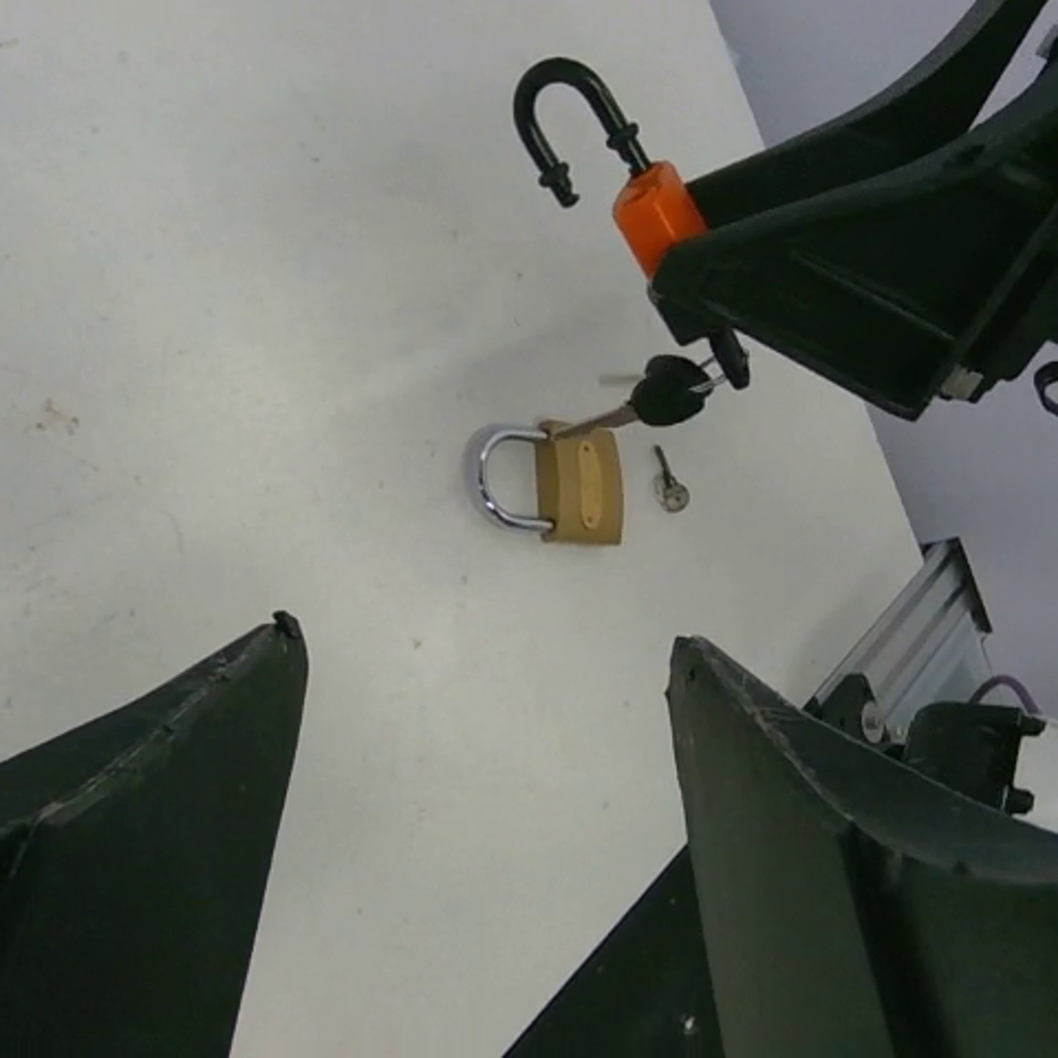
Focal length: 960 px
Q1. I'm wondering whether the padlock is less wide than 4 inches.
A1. Yes.

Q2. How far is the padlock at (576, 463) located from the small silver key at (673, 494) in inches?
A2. 4 inches.

